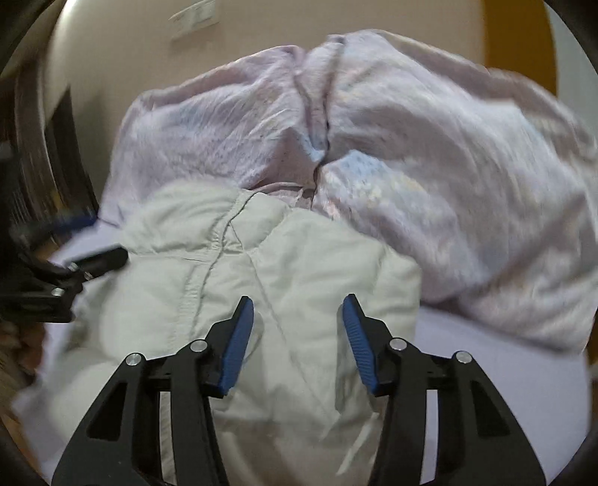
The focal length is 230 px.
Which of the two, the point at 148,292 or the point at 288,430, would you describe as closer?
the point at 288,430

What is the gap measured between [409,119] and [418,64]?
0.096 metres

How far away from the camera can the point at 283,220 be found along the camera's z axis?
17.9cm

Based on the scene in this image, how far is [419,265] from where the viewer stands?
0.237 m

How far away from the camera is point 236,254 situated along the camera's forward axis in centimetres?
15.3

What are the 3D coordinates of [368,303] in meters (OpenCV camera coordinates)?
(0.042, 0.036, 0.130)

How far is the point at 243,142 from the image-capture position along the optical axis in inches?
11.88

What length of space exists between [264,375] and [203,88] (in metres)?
0.410

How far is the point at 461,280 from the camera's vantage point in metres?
0.220

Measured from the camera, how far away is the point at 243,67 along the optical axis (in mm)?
274

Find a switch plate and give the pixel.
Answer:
[194,18]

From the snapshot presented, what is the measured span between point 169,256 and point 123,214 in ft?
1.246

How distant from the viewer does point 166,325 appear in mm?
112

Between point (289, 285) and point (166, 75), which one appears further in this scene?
point (166, 75)

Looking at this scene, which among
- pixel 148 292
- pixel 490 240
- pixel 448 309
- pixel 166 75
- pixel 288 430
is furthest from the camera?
pixel 166 75

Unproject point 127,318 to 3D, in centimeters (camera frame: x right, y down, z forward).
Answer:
(-10.8, 4.8, 11.1)

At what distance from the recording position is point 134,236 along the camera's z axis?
165 mm

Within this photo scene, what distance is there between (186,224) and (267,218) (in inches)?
2.54
